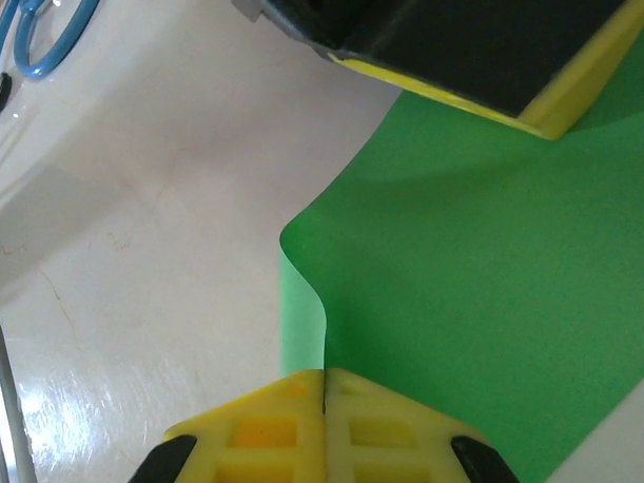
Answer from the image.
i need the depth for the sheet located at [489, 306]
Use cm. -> 11.0 cm
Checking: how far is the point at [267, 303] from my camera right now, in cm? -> 15.0 cm
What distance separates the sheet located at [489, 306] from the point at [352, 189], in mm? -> 59 mm
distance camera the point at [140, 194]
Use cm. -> 21.0 cm
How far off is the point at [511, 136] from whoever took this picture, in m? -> 0.118 m
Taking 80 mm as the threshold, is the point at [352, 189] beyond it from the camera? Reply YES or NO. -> YES
